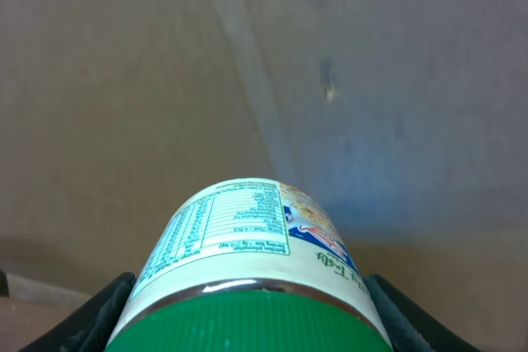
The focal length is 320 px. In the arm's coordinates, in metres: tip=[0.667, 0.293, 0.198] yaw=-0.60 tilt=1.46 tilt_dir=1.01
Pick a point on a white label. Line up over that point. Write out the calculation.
White label: at (249, 231)
Where the gripper would land: (260, 291)
Offset right in the image ≈ 0.006 m, ignoring height (the point only appears left of the landing spot because of the viewpoint)
Offset up in the image ≈ -0.002 m
Image right, in the arm's axes = (cos(yaw), sin(yaw)) = (cos(-0.60), sin(-0.60)) = (0.825, -0.565)
Image up, in the arm's axes = (-sin(yaw), cos(yaw)) = (0.565, 0.825)
Move = offset right × image right + offset up × image up = 0.006 × (0.825, -0.565) + (-0.002) × (0.565, 0.825) = (0.004, -0.005) m
Target = tip + move = (0.667, 0.293) + (0.004, -0.005) = (0.671, 0.288) m
Distance to move = √(0.004² + (-0.005)²) = 0.006 m
Lined up before moving (within 0.02 m)? 0.006 < 0.02, so yes
